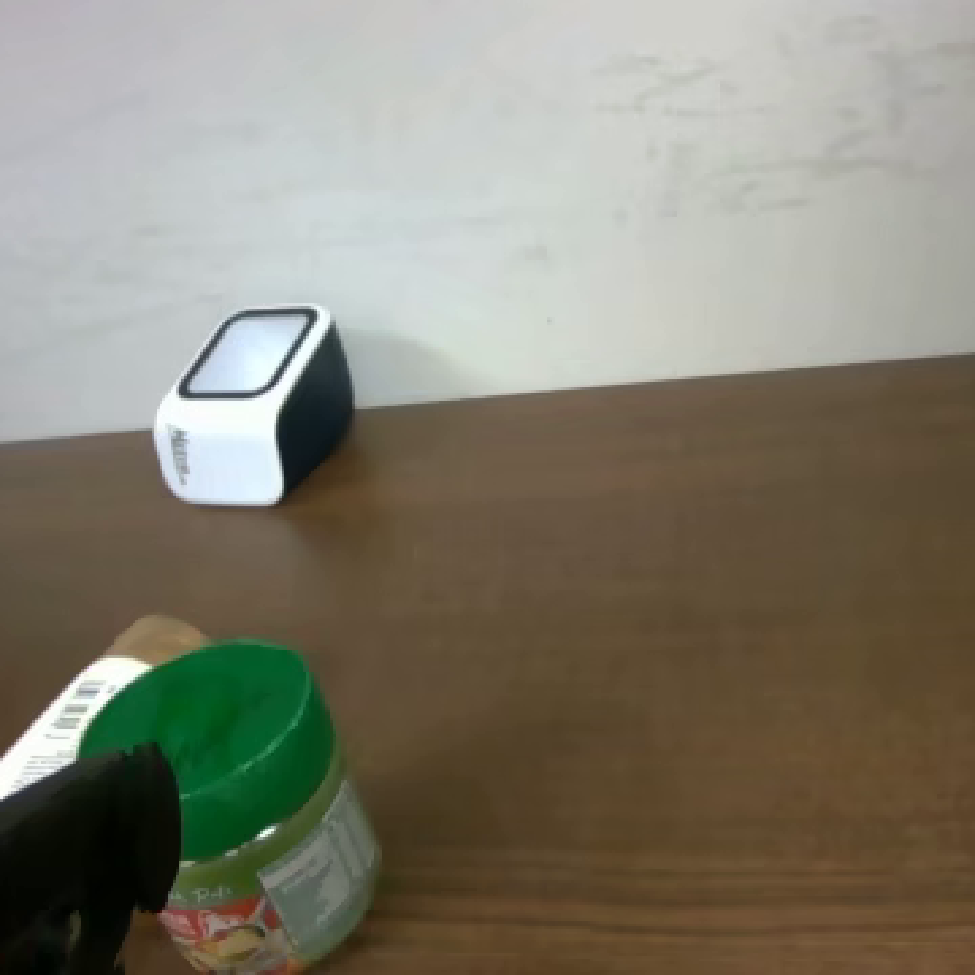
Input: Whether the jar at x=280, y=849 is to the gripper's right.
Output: Nope.
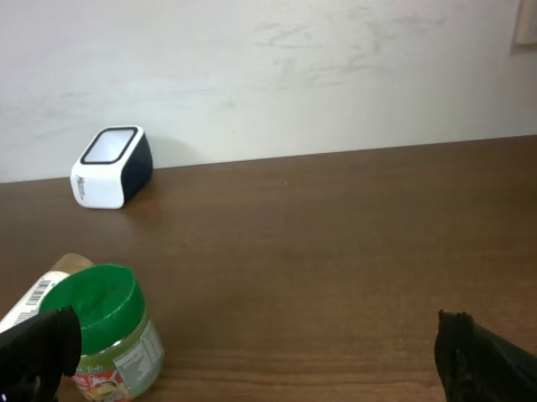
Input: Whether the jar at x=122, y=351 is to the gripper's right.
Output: Nope.
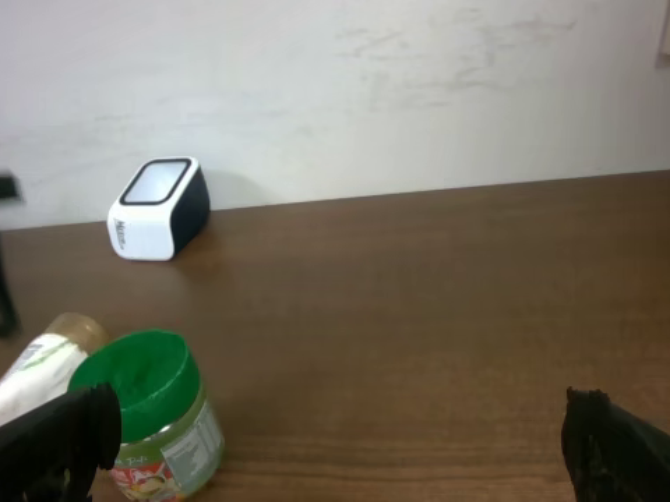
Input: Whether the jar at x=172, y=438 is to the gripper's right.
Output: Nope.
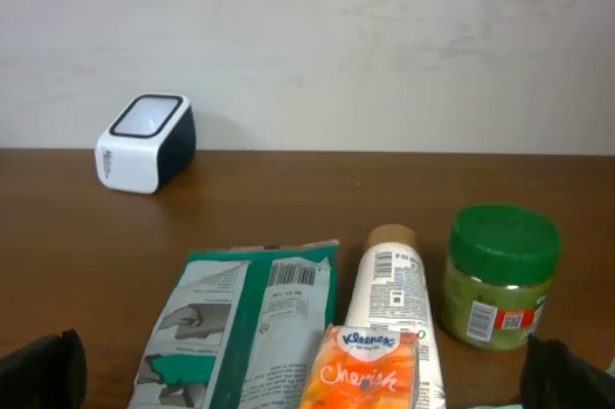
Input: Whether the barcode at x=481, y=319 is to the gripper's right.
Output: Yep.
